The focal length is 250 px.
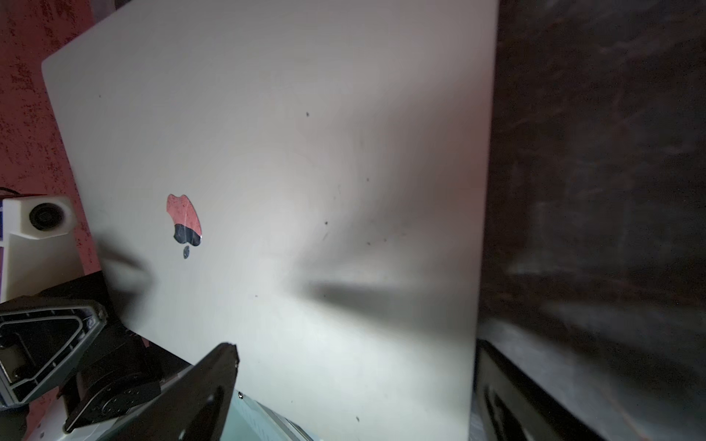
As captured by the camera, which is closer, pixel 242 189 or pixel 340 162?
pixel 340 162

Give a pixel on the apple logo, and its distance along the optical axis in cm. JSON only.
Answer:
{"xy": [184, 219], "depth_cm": 14.3}

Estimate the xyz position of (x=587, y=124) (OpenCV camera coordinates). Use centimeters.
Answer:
(7.6, -2.7, 7.8)

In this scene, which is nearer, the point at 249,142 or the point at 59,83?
the point at 249,142

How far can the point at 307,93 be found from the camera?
8.4 cm

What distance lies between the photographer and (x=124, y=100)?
14.6 centimetres

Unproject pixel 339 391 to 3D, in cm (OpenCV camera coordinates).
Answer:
(-0.4, 8.4, 12.6)

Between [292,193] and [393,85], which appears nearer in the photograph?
[393,85]

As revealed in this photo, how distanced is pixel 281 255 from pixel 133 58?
0.13 metres

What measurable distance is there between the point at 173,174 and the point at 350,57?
0.393 ft

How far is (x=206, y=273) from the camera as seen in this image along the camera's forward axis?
0.14 metres

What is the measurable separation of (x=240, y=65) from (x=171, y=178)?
0.268ft

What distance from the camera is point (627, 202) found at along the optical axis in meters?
0.08

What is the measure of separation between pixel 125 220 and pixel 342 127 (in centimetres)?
19.4

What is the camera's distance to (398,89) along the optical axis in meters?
0.07

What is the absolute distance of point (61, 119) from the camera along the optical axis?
0.640 ft

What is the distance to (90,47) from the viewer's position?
154mm

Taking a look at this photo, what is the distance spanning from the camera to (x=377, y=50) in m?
0.07
